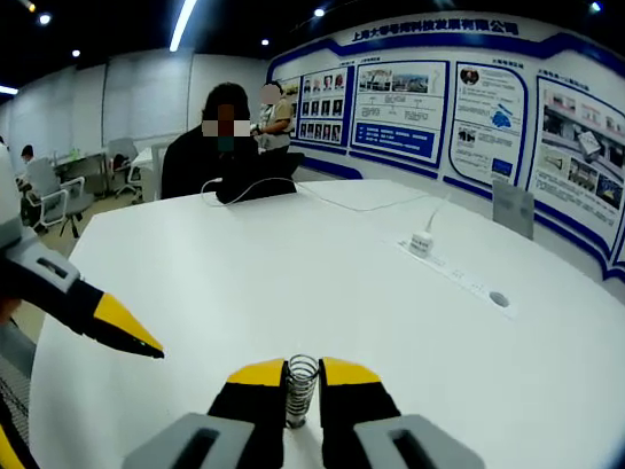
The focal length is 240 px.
Q: Report the point-to-point distance between point (99, 217) and the spring at (301, 391). Use inches.
A: 25.4 inches
Q: Which of point (342, 341) and the spring at (301, 391) is at the front, depth-wise?
A: The spring at (301, 391)
Q: Which is the more distant of point (397, 122) and point (494, 251)?
A: Point (397, 122)
Q: Let me know the depth of point (446, 249). Use inches.
A: 17.6 inches
